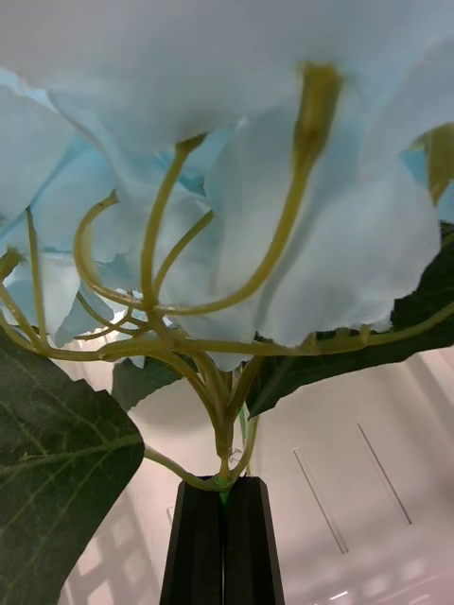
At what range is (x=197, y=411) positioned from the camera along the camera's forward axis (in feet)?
0.979

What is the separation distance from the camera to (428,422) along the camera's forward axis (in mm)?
265

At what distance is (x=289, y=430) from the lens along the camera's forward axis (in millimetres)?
282

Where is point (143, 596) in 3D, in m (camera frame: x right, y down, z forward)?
(-0.056, 0.204, 0.253)

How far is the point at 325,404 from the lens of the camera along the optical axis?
11.11 inches

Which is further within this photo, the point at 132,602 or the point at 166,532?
the point at 166,532

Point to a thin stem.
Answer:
(224, 455)

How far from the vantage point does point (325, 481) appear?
26.8cm

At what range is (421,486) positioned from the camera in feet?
0.839

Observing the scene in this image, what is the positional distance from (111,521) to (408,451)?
0.222 metres

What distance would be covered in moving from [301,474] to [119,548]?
0.140m

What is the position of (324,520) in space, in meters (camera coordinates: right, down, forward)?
(0.071, 0.156, 0.262)

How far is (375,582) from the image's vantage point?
0.807ft

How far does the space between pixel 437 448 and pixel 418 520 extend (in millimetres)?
50

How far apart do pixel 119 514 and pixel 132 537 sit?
0.019 m

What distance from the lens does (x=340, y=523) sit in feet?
0.853

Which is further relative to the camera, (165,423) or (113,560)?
(165,423)
